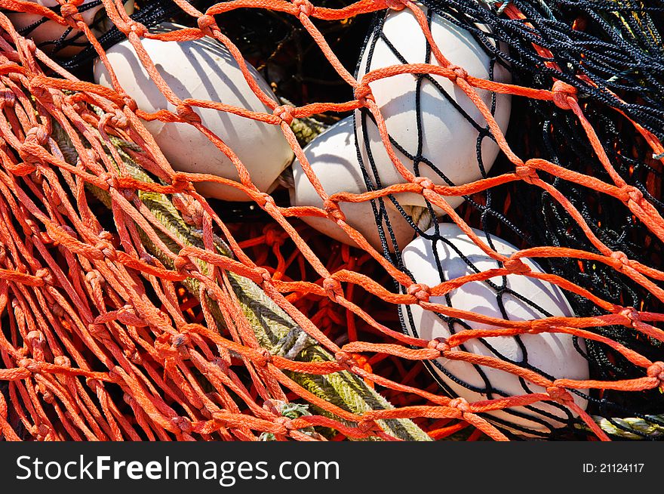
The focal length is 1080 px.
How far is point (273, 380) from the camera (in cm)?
74.3
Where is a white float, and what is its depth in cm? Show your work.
Position in the image: (487, 304)
Edges: (422, 236), (567, 416)
Size in the image = sqrt((567 - 422)^2 + (416 - 236)^2) = 231 px
True size: about 16.0 cm
Distance = focal length * true size / size in the image = 1080 * 16.0 / 231 = 74.8 cm
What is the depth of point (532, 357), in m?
0.736
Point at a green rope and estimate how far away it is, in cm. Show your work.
Position in the image: (253, 307)
Edges: (53, 122), (428, 439)
Size in the image = sqrt((428 - 53)^2 + (439 - 122)^2) = 491 px
True size: about 35.1 cm
Distance = focal length * true size / size in the image = 1080 * 35.1 / 491 = 77.2 cm
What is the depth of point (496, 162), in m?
0.792
